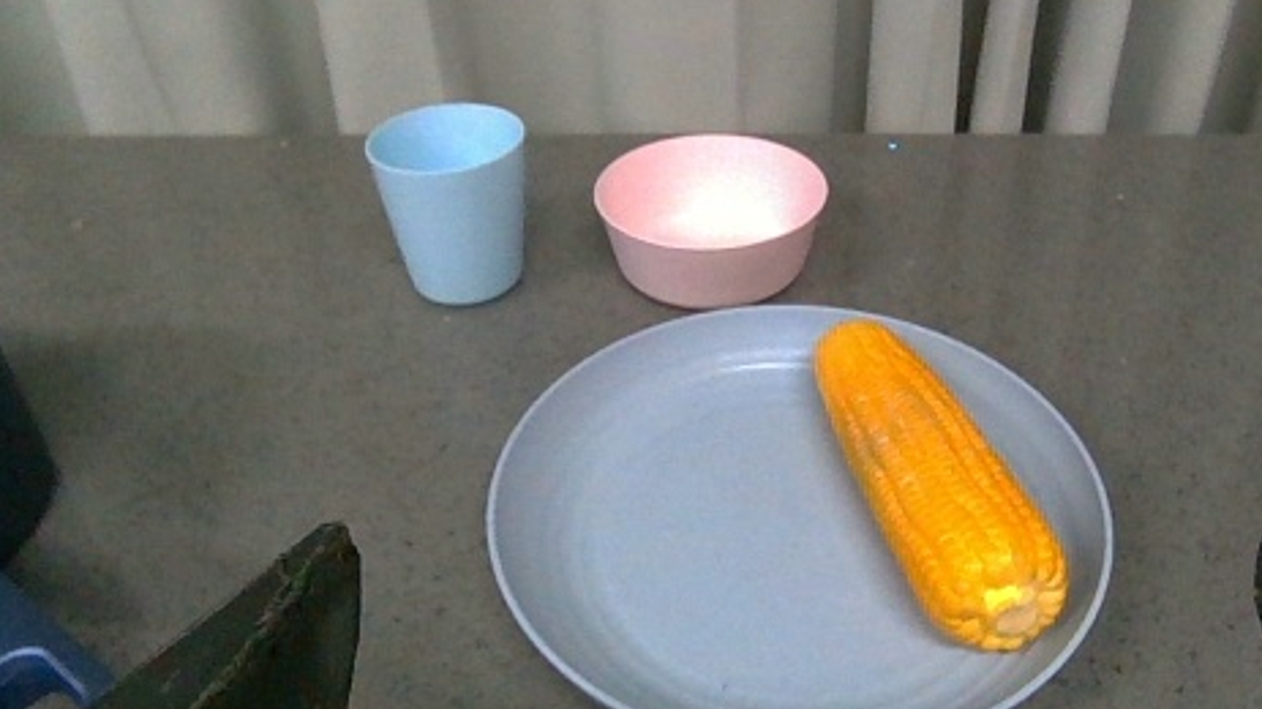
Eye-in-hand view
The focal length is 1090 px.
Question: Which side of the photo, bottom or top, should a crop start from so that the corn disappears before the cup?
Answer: bottom

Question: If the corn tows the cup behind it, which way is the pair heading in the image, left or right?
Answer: right

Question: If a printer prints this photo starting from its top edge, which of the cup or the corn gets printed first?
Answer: the cup

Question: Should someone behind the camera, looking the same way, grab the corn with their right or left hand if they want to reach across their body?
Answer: left

